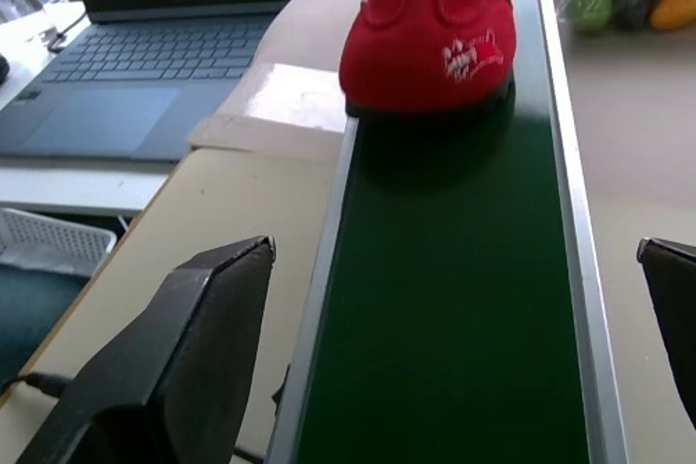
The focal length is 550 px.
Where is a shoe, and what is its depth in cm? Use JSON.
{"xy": [436, 15], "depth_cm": 18.1}
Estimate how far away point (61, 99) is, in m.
0.547
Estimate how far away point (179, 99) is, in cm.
51.2
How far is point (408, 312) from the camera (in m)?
0.145
